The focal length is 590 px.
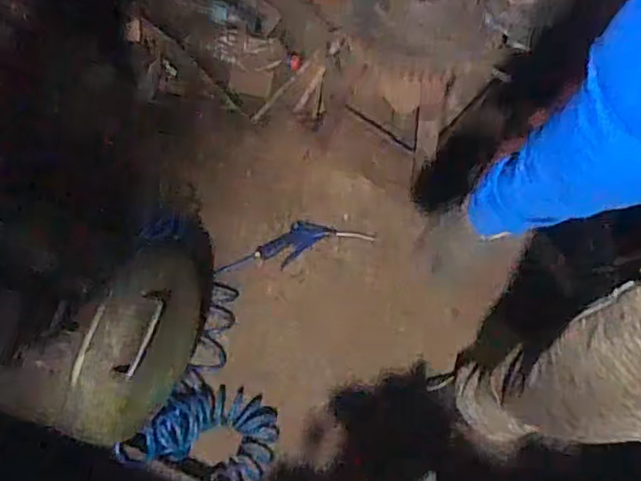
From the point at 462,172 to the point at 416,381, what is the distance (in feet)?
1.52

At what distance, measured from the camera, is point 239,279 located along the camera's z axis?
4.436 ft

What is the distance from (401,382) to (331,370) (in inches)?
6.40

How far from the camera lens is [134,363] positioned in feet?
2.78

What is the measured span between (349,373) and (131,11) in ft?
3.12

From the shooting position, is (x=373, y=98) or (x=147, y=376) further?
(x=373, y=98)

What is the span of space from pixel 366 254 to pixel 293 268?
0.575ft

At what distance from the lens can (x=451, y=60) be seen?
1.01 metres

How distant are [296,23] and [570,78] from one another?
601mm

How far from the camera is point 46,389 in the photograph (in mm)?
855

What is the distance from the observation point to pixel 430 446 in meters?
1.19

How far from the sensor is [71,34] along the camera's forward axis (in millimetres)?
1378

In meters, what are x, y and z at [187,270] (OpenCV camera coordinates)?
(-0.244, 0.055, 1.084)

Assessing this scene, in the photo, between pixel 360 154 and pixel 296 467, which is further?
pixel 360 154

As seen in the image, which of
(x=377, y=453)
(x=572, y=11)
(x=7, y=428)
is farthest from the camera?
(x=377, y=453)

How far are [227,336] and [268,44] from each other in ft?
2.11

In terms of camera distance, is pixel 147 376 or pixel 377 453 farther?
pixel 377 453

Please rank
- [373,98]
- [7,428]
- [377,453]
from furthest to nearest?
[373,98], [377,453], [7,428]

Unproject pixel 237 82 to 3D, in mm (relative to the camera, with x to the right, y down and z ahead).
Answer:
(-183, -348, 1302)

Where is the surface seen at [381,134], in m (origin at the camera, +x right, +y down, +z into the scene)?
(0.145, -0.253, 1.405)

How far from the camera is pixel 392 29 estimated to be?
3.244ft

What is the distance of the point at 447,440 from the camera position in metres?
1.19

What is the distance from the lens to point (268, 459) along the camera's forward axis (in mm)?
1207
